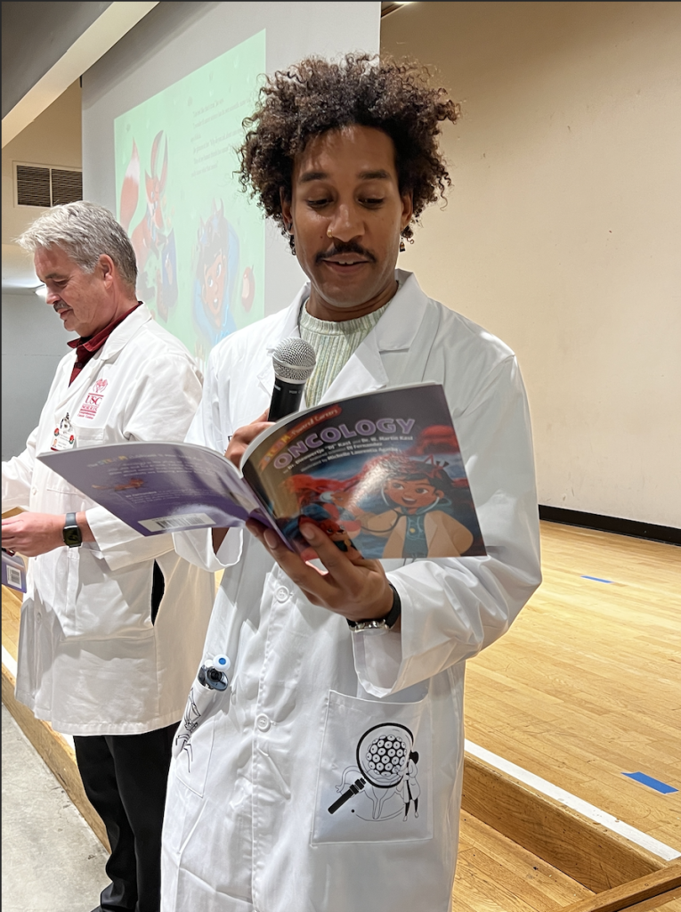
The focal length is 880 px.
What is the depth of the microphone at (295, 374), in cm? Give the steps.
Edges: (293, 337), (288, 415)
Real size parallel to the image plane ≈ 8.5 cm
Size in the image = √((293 − 288)² + (415 − 337)²) = 78 px
Distance = focal length × real size ÷ size in the image = 880 × 8.5 ÷ 78 = 95.9 cm
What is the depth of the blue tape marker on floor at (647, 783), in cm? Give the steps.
Edges: (627, 772), (672, 793)
Real size parallel to the image plane ≈ 11.9 cm
Size in the image = √((672 − 627)² + (793 − 772)²) = 50 px
Distance = focal length × real size ÷ size in the image = 880 × 11.9 ÷ 50 = 209.4 cm
